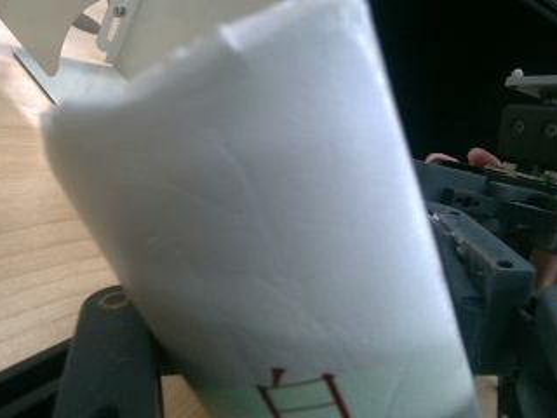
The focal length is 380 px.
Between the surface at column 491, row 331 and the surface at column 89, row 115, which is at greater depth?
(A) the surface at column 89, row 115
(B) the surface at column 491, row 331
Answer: (B)
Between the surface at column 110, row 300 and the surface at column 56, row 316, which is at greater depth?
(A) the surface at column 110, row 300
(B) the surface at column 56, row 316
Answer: (B)
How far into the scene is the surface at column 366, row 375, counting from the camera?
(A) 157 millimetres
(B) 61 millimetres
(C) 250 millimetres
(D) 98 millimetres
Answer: (B)
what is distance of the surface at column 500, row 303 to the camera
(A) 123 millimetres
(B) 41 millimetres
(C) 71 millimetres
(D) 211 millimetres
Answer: (C)
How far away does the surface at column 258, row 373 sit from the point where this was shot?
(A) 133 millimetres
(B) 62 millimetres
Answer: (B)
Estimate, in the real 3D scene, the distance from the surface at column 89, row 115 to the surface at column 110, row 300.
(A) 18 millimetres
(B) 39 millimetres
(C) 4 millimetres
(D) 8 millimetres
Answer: (B)
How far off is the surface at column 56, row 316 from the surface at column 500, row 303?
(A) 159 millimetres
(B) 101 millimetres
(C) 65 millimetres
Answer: (A)
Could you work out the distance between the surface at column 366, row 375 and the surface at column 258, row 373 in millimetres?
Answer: 18 millimetres
